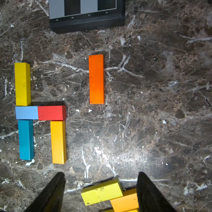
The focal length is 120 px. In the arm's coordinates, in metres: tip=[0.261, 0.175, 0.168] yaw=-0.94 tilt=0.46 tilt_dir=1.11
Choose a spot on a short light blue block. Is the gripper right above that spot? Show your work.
Short light blue block: pixel (26, 112)
Spot straight below the gripper: (116, 129)
Gap right in the picture: about -0.204 m
Gap up in the picture: about 0.029 m
Picture right, in the arm's axes = (cos(yaw), sin(yaw)) = (cos(-0.94), sin(-0.94)) = (0.590, -0.808)
Picture up, in the arm's axes = (-sin(yaw), cos(yaw)) = (0.808, 0.590)
Move = gap right * picture right + gap up * picture up = -0.204 * (0.590, -0.808) + 0.029 * (0.808, 0.590) = (-0.097, 0.182) m
New position = tip + move = (0.261, 0.175) + (-0.097, 0.182) = (0.164, 0.357) m
Distance to move = sqrt((-0.097)^2 + 0.182^2) = 0.206 m
Lined up (within 0.02 m)? 0.206 >= 0.02, so no
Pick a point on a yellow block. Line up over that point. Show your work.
Yellow block: pixel (22, 84)
Spot straight below the gripper: (116, 129)
Gap right in the picture: about -0.212 m
Gap up in the picture: about 0.089 m
Picture right, in the arm's axes = (cos(yaw), sin(yaw)) = (cos(-0.94), sin(-0.94)) = (0.590, -0.808)
Picture up, in the arm's axes = (-sin(yaw), cos(yaw)) = (0.808, 0.590)
Move = gap right * picture right + gap up * picture up = -0.212 * (0.590, -0.808) + 0.089 * (0.808, 0.590) = (-0.053, 0.224) m
New position = tip + move = (0.261, 0.175) + (-0.053, 0.224) = (0.208, 0.399) m
Distance to move = sqrt((-0.053)^2 + 0.224^2) = 0.230 m
Lined up before moving (within 0.02 m)? 0.230 >= 0.02, so no
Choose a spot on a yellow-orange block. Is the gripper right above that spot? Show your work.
Yellow-orange block: pixel (58, 142)
Spot straight below the gripper: (116, 129)
Gap right in the picture: about -0.126 m
Gap up in the picture: about -0.030 m
Picture right, in the arm's axes = (cos(yaw), sin(yaw)) = (cos(-0.94), sin(-0.94)) = (0.590, -0.808)
Picture up, in the arm's axes = (-sin(yaw), cos(yaw)) = (0.808, 0.590)
Move = gap right * picture right + gap up * picture up = -0.126 * (0.590, -0.808) + (-0.030) * (0.808, 0.590) = (-0.099, 0.084) m
New position = tip + move = (0.261, 0.175) + (-0.099, 0.084) = (0.162, 0.259) m
Distance to move = sqrt((-0.099)^2 + 0.084^2) = 0.130 m
Lined up (within 0.02 m)? 0.130 >= 0.02, so no
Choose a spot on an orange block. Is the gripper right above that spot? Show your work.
Orange block: pixel (96, 79)
Spot straight below the gripper: (116, 129)
Gap right in the picture: about -0.040 m
Gap up in the picture: about 0.095 m
Picture right, in the arm's axes = (cos(yaw), sin(yaw)) = (cos(-0.94), sin(-0.94)) = (0.590, -0.808)
Picture up, in the arm's axes = (-sin(yaw), cos(yaw)) = (0.808, 0.590)
Move = gap right * picture right + gap up * picture up = -0.040 * (0.590, -0.808) + 0.095 * (0.808, 0.590) = (0.053, 0.088) m
New position = tip + move = (0.261, 0.175) + (0.053, 0.088) = (0.314, 0.263) m
Distance to move = sqrt(0.053^2 + 0.088^2) = 0.103 m
Lined up (within 0.02 m)? 0.103 >= 0.02, so no
